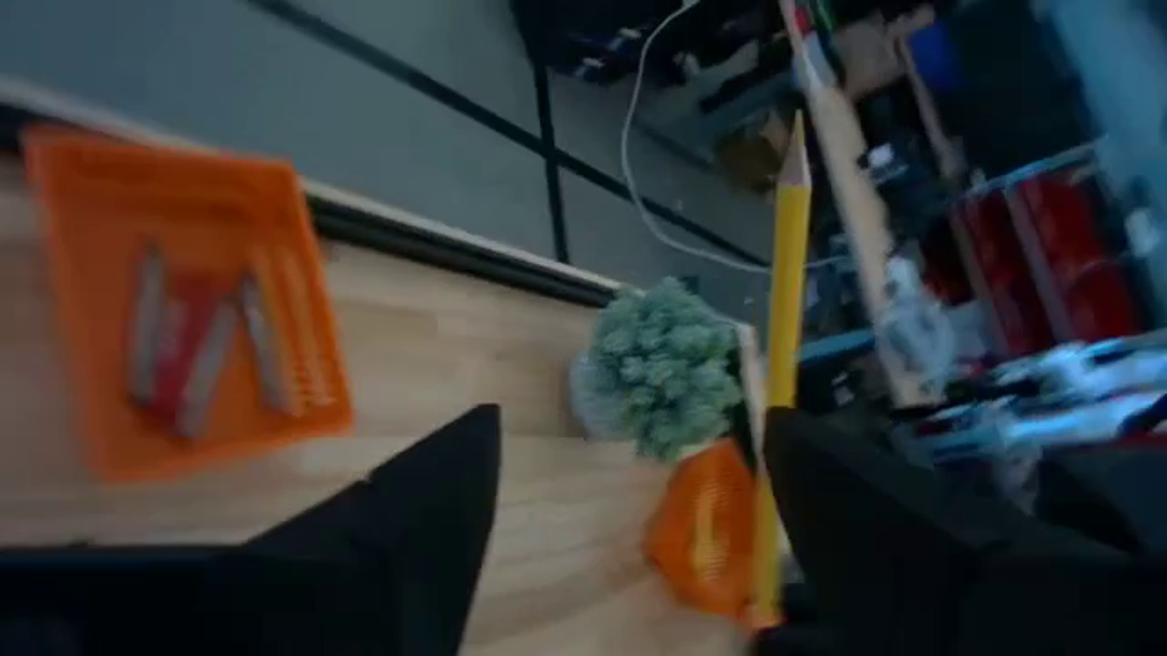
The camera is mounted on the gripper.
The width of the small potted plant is 127 mm.
